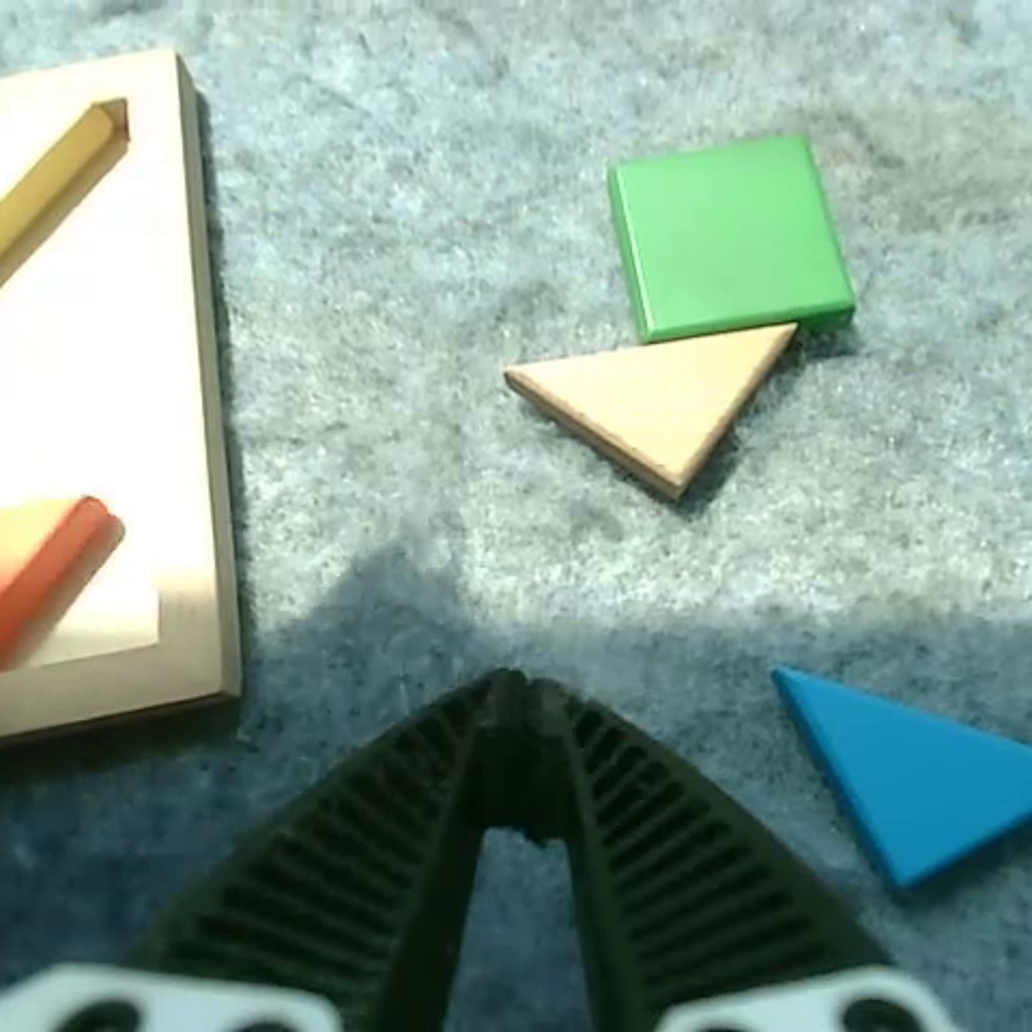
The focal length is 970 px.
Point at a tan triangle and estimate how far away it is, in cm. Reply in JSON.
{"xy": [661, 396], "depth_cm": 15.5}
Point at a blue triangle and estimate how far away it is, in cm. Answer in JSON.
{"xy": [929, 785], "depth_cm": 13.8}
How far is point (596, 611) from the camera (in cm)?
15.5
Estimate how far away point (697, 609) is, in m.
0.154
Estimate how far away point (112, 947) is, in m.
0.143
